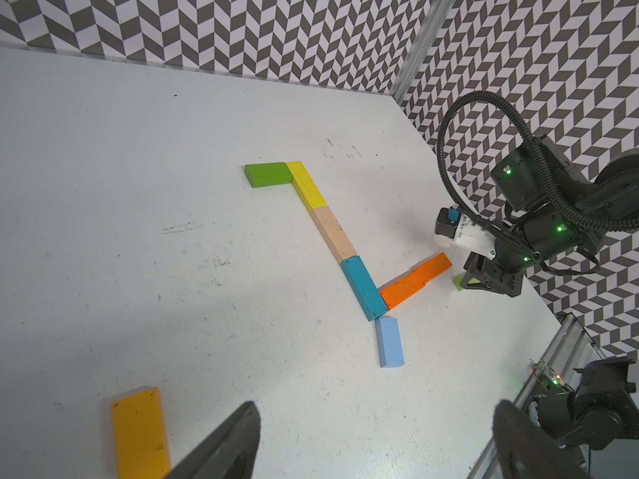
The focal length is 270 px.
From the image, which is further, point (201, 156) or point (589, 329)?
point (589, 329)

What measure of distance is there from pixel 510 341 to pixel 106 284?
576mm

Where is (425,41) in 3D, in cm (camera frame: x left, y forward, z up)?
(-28.8, 70.2, 49.1)

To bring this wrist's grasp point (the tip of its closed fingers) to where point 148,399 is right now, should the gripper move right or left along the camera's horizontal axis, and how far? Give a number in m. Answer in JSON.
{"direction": "left", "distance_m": 0.155}

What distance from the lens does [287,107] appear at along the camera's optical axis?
22.12 inches

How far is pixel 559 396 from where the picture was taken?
1.020 ft

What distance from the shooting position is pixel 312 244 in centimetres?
40.1

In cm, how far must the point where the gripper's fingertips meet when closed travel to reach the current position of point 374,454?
24.9

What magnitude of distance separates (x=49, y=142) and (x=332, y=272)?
347 millimetres

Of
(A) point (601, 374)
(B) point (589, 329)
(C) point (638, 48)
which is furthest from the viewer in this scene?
(B) point (589, 329)

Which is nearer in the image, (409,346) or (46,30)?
(409,346)

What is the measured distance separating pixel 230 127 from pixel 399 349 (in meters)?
0.41

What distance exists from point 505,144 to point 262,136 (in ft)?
1.78

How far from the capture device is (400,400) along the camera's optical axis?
31.2 centimetres

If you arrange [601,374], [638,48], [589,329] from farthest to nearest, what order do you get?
[589,329] → [638,48] → [601,374]

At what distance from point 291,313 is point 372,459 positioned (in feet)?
0.56

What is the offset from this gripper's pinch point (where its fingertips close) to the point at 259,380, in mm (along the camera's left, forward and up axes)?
(74, 193, -82)

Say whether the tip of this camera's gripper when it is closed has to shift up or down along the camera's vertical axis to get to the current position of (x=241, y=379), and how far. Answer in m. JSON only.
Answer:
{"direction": "down", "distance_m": 0.078}

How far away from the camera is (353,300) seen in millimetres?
371

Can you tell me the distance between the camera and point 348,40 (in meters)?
0.62

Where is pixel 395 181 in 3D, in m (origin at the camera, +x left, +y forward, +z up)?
(-0.171, 0.564, 0.115)

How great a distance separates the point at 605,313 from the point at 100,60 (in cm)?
99.9

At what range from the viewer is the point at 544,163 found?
260 millimetres

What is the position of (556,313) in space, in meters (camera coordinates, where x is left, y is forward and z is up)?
(-0.567, 0.549, -0.163)

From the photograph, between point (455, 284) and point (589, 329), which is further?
point (589, 329)

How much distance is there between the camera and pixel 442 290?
0.44 metres

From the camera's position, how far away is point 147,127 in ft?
1.37
